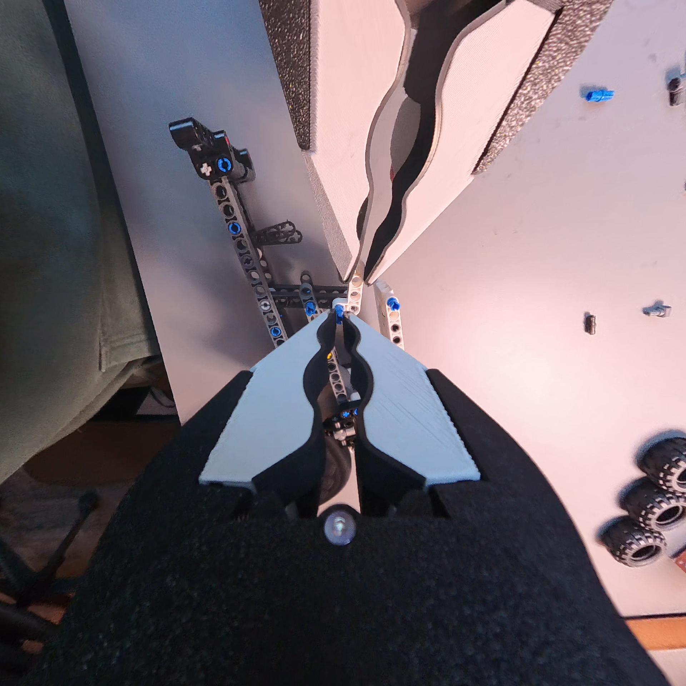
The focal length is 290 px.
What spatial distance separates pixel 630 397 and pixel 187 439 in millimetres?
364

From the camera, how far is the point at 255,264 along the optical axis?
0.149m

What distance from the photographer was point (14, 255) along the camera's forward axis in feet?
0.462

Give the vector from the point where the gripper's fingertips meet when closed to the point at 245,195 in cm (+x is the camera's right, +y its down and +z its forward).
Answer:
(-6.5, -8.4, 3.9)

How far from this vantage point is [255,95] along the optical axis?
172mm

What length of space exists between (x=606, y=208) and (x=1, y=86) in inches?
13.73

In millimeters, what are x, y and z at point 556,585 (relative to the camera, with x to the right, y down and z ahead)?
(36, 41, 48)

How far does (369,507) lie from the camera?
0.962ft

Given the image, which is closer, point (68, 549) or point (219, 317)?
point (219, 317)

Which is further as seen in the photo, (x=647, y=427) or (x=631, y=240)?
(x=647, y=427)

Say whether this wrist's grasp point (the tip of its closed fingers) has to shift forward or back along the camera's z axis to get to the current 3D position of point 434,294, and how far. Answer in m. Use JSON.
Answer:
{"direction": "forward", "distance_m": 0.071}

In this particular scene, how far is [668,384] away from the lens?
10.40 inches

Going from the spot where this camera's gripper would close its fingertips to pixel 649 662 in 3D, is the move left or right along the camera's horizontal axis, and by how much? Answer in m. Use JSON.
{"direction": "right", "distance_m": 0.044}

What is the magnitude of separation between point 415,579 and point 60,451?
46.3 cm

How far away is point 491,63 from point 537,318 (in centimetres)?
20.2

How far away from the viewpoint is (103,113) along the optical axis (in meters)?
0.172

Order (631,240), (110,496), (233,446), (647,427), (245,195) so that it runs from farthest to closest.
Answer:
(110,496) → (647,427) → (631,240) → (245,195) → (233,446)

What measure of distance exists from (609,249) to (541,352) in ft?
0.292

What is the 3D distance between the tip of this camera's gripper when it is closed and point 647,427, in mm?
339

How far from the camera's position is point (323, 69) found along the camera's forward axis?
0.259 ft

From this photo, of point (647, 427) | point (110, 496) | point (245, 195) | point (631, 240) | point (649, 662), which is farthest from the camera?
point (110, 496)

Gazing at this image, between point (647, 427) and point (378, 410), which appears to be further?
point (647, 427)

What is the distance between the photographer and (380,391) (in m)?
0.087

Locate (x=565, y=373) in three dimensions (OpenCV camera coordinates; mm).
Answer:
(197, 27, 255)

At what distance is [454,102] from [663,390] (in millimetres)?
338

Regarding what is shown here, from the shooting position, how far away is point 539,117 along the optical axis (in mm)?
183

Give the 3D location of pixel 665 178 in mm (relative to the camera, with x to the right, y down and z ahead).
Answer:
(223, -114, 199)
